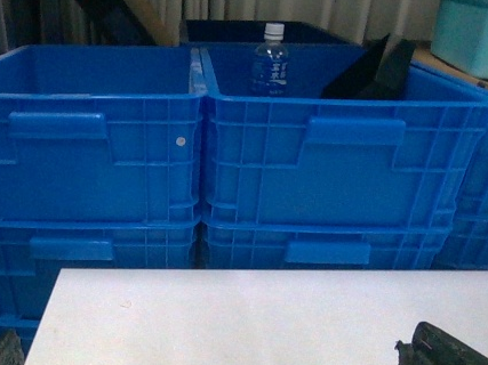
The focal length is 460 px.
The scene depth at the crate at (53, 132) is 49.0 cm.
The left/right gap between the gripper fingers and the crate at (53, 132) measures 13.7 cm to the left.
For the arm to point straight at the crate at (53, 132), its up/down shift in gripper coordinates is 7.8 cm down.
